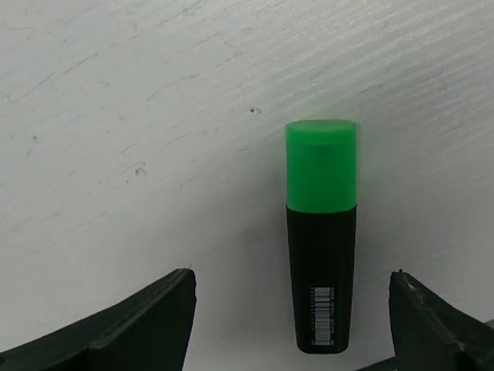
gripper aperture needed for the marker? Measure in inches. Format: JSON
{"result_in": 1.0}

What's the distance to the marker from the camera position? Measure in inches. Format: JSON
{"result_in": 6.5}

